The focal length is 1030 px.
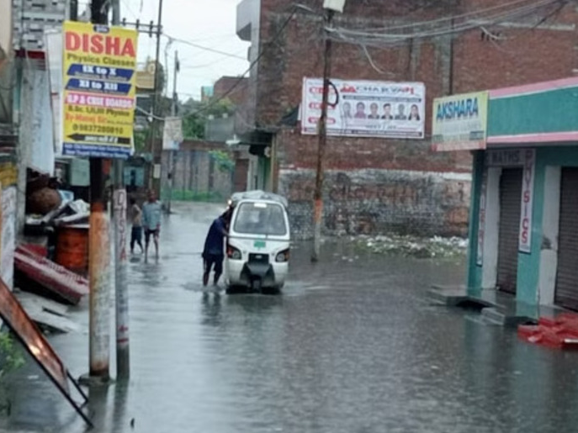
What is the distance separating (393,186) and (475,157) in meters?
18.1

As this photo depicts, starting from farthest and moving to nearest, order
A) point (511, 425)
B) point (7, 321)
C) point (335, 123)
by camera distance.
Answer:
point (335, 123), point (511, 425), point (7, 321)

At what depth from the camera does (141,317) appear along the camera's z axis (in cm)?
1671

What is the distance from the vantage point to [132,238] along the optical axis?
2987 cm

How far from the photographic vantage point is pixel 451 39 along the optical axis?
1664 inches

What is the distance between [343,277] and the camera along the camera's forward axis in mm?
25598

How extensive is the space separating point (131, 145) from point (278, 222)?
447 inches

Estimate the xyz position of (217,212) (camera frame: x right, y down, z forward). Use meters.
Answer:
(-4.33, -0.26, 62.34)

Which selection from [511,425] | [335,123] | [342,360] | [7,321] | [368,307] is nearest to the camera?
[7,321]

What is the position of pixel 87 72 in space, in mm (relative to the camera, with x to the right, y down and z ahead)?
(-2037, -1451, 10359)

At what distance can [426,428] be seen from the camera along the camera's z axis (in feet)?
31.8

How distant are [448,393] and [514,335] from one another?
213 inches

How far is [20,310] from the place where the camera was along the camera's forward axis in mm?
9046

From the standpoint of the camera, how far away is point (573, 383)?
492 inches

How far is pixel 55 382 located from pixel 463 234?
33290mm

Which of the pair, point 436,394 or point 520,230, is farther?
point 520,230

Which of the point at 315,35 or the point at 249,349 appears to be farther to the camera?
the point at 315,35

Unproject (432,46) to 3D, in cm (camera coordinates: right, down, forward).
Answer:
(589, -696, 4215)

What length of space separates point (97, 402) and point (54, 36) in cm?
524

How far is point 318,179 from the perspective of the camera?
32.3 metres

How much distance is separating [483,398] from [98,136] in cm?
499

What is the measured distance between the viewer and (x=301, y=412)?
10143 millimetres
